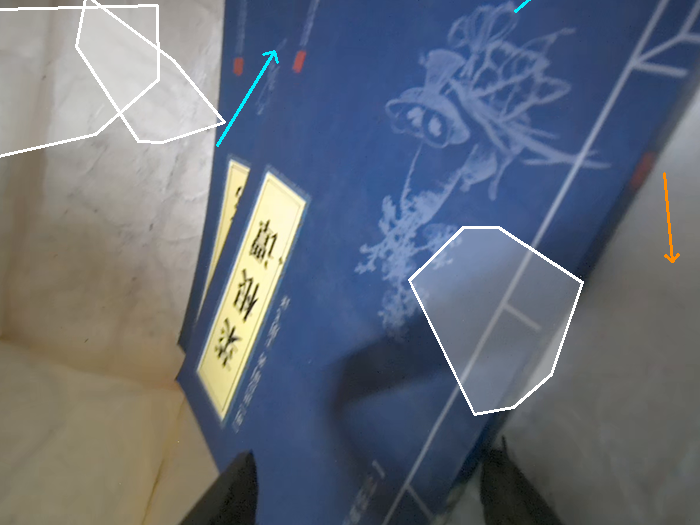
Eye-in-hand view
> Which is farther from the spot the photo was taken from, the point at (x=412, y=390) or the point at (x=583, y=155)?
the point at (x=412, y=390)
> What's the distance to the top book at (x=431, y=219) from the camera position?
9.5 centimeters
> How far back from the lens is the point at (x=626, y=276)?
8.4 centimeters
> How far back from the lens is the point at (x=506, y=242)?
8.0 centimeters
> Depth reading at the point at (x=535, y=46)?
7.7 centimeters
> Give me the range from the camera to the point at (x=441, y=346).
9.1 centimeters
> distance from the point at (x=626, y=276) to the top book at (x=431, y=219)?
4.5 centimeters
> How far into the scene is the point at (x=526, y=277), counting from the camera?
7.8 centimeters
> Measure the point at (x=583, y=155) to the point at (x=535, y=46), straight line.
2.4 centimeters
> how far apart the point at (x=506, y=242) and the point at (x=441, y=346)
2.7 centimeters
